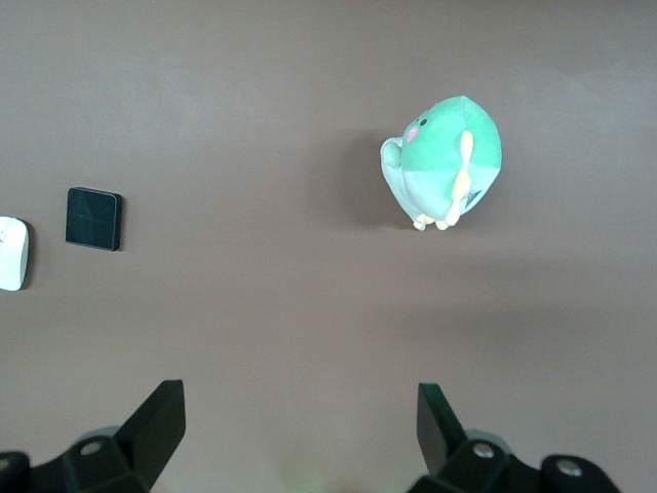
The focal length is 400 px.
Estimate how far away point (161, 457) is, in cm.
12.8
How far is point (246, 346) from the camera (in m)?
0.62
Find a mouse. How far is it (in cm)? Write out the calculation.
Location: (14, 238)
Edges: (14, 218), (14, 290)
Apparent size = 290 − 218 = 72 px
Real size ≈ 11.1 cm
Distance from the camera = focal length × real size ÷ apparent size = 400 × 11.1 ÷ 72 = 61.7 cm
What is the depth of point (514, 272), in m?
0.58
